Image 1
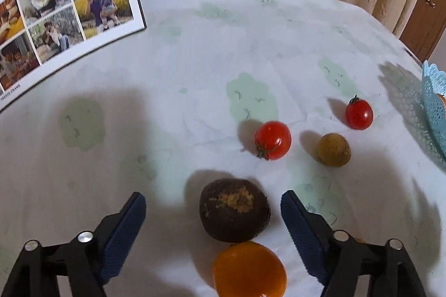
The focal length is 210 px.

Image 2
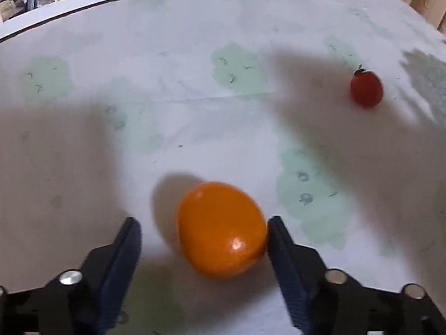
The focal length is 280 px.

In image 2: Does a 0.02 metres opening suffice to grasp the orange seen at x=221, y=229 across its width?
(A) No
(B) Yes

A

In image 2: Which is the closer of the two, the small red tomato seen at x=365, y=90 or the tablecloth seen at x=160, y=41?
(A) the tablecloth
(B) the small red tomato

B

